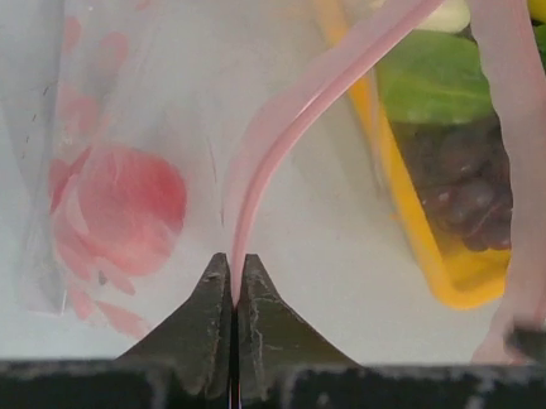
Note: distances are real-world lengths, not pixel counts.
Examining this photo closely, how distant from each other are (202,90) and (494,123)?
189mm

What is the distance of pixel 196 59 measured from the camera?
14.61 inches

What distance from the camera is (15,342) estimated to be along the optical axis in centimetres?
36.4

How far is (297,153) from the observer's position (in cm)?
38.1

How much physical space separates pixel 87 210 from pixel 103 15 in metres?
0.133

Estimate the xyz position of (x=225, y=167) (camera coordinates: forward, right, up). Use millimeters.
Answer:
(376, -33, 26)

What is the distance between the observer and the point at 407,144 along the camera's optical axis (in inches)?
13.48

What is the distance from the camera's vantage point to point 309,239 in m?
0.384

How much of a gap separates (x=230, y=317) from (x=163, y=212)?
264 mm

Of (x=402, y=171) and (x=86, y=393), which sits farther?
(x=402, y=171)

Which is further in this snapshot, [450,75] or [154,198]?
[154,198]

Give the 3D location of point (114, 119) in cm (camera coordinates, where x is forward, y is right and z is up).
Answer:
(36.6, -10.9, 5.8)

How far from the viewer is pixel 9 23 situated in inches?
14.03

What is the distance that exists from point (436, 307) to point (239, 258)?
291 mm

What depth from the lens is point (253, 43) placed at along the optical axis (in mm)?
375

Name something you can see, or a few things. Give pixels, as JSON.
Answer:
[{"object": "unsealed zipper", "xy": [311, 86]}]

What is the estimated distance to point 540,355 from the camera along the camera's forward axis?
0.505 ft
